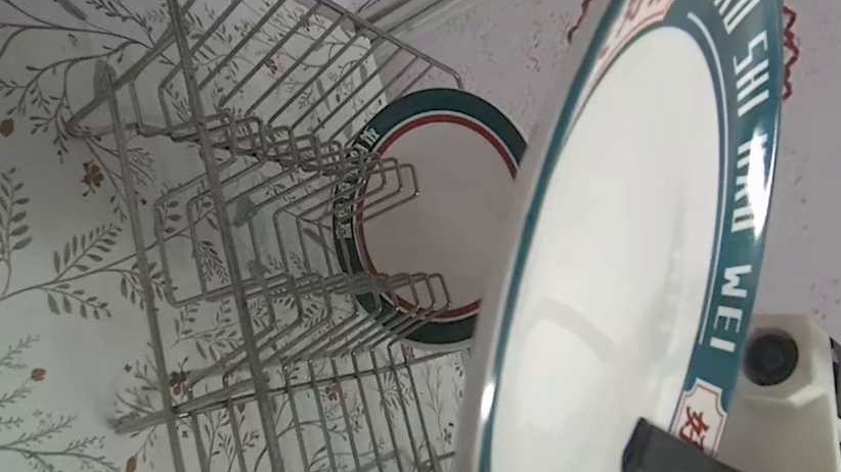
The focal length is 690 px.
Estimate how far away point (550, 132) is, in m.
0.116
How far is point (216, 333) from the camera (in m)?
0.406
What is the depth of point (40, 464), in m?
0.294
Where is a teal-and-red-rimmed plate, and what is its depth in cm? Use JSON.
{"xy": [441, 131], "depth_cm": 49.9}
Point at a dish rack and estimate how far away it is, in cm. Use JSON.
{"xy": [305, 417], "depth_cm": 43.4}
